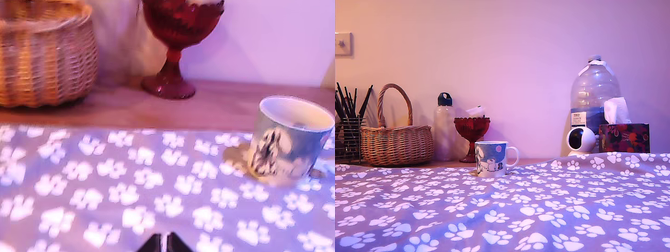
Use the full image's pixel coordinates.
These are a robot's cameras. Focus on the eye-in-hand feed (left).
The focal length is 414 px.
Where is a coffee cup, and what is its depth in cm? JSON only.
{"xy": [291, 137], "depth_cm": 44.1}
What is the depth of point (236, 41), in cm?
73.0
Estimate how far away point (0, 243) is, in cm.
34.8
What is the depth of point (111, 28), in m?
0.657
